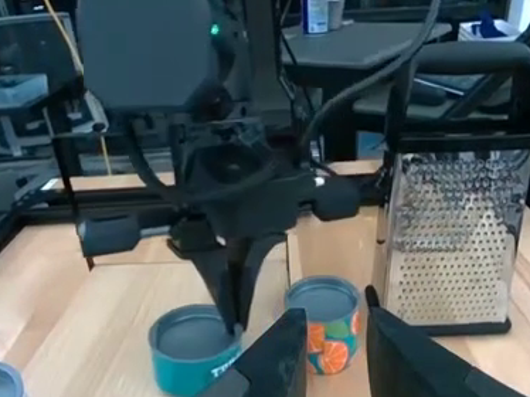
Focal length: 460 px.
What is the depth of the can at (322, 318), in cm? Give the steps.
Physical size ≈ 8.3 cm
Edges: (321, 276), (325, 373)
Apparent size = √((325 - 321)² + (373 - 276)²) = 97 px
Depth = focal length · physical size / apparent size = 460 · 8.3 / 97 = 39.4 cm
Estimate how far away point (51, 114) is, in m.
2.164
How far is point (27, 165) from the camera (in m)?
2.994
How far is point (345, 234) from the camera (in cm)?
60.0
